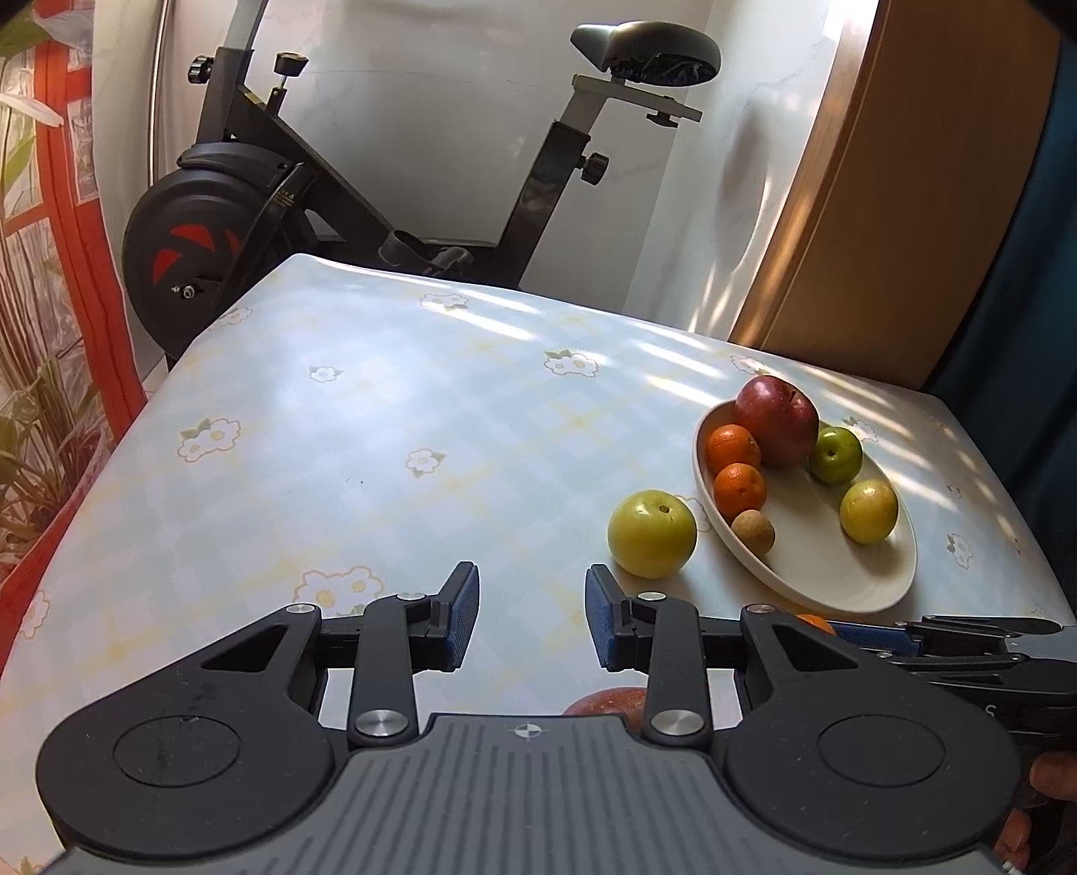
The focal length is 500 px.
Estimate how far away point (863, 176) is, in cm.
38.5
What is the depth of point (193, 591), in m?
0.208
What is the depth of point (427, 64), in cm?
77.0
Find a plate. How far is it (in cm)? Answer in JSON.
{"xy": [820, 569], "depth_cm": 29.1}
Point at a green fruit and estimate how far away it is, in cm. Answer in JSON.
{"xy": [652, 527], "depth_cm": 24.8}
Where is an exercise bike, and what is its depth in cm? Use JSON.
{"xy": [226, 217], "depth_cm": 68.8}
